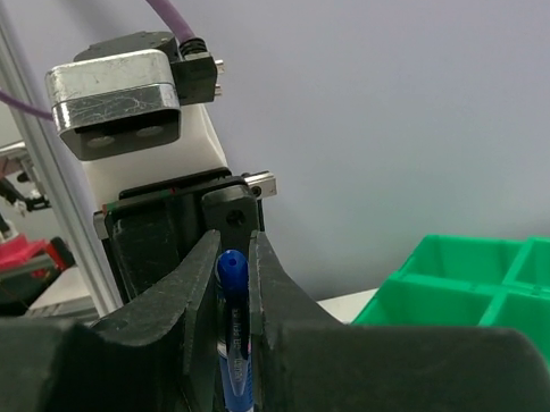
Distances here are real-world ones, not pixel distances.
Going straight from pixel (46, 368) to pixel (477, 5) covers 73cm.
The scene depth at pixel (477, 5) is 63cm.
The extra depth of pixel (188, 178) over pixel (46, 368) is 16cm.
